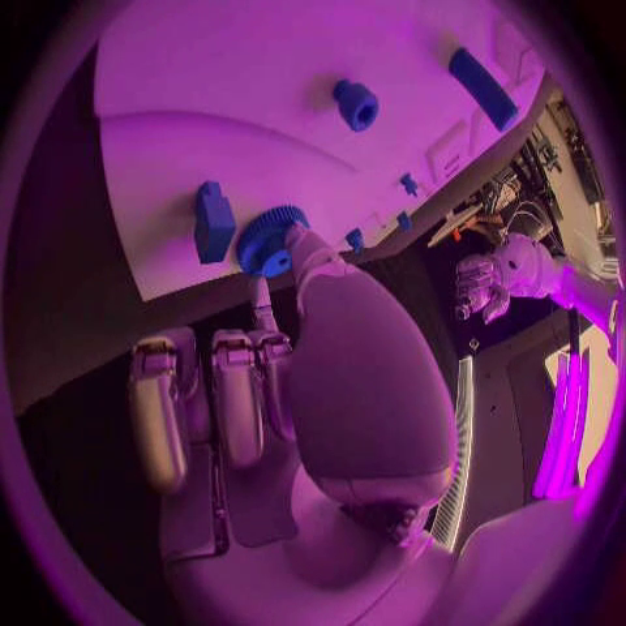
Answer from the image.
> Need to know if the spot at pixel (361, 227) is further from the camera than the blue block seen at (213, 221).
Yes.
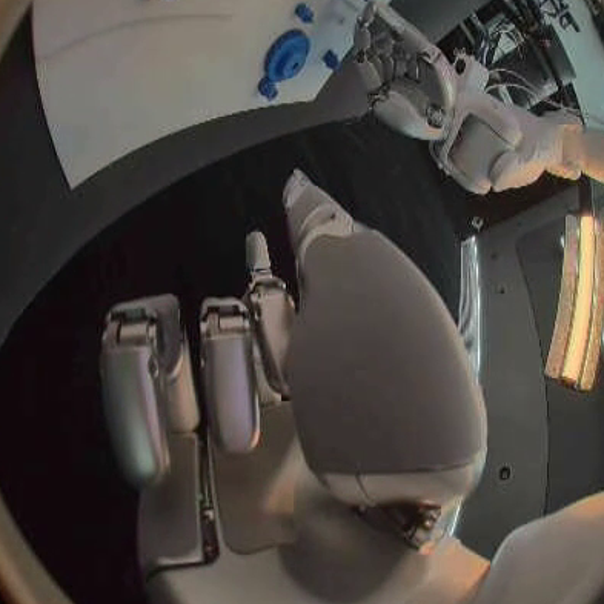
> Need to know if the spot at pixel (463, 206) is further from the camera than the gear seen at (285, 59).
Yes.
